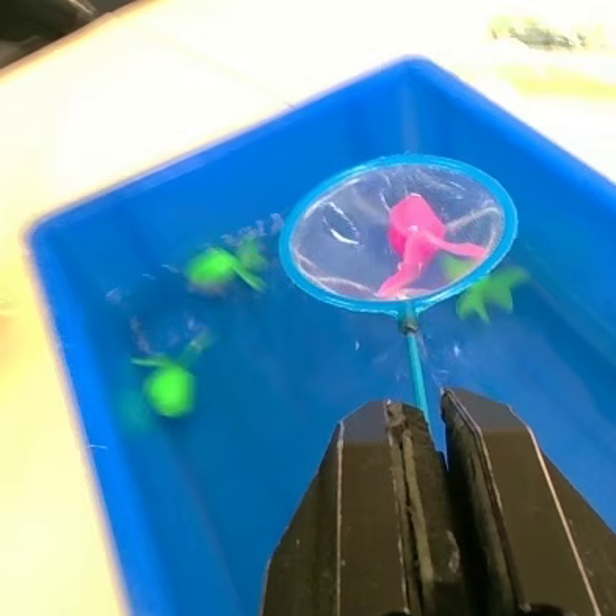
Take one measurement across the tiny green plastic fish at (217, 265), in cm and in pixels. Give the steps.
Physical span ≈ 4.0 cm
Edge pixels: (186, 267), (266, 264)
Apparent span = √((266 − 186)² + (267 − 264)²) = 80 px
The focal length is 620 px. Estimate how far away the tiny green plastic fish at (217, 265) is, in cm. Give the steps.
Distance = focal length × physical span / apparent span = 620 × 4.0 / 80 = 31.0 cm
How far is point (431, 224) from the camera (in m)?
0.19
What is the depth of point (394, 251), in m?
0.19
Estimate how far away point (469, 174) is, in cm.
19.6
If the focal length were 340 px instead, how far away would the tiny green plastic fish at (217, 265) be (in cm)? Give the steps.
Distance = focal length × physical span / apparent span = 340 × 4.0 / 80 = 17.0 cm
